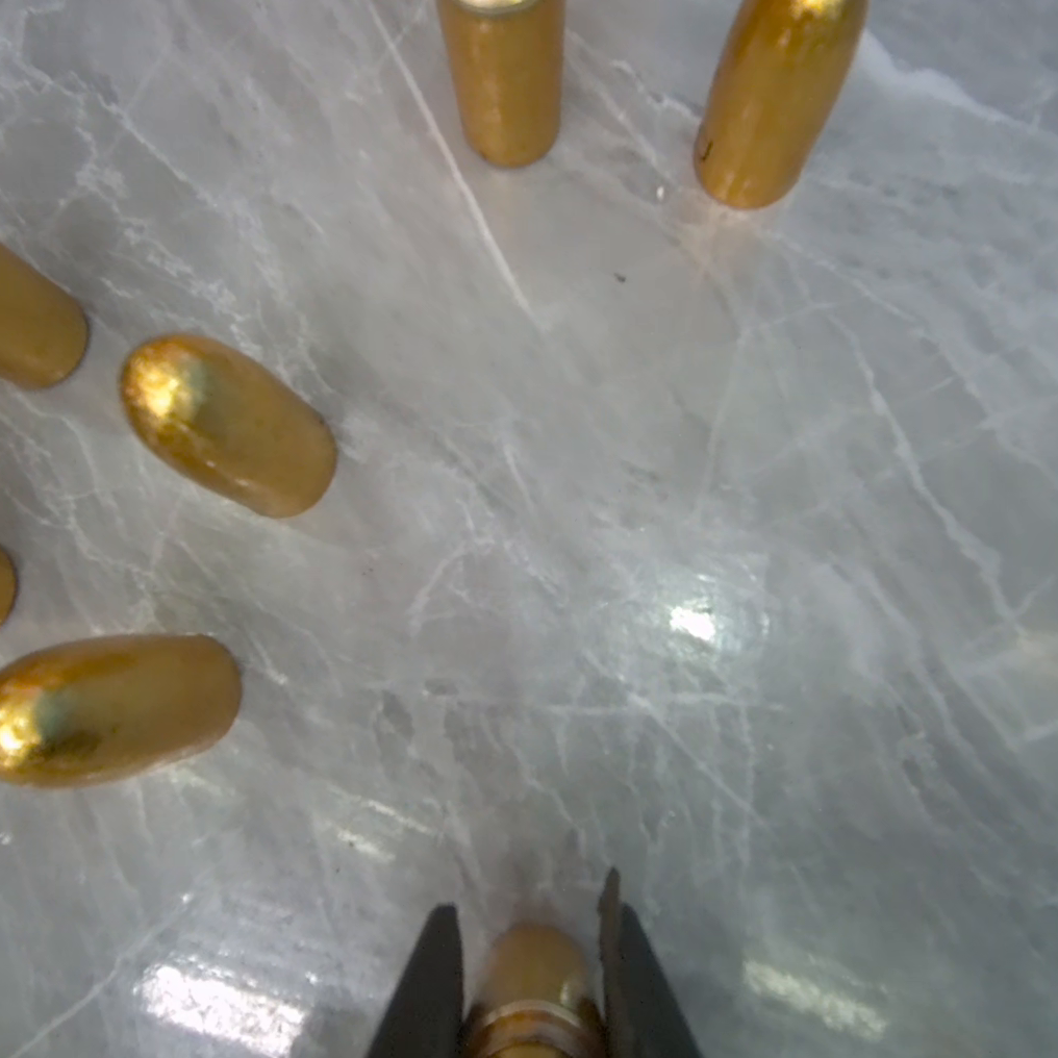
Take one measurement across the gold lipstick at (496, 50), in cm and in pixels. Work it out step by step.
Actual span ~ 1.7 cm
Edges: (447, 50), (562, 50)
Span in the image = 562 - 447 = 115 px
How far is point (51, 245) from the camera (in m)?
0.129
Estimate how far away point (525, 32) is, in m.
0.099
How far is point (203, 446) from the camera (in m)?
0.090
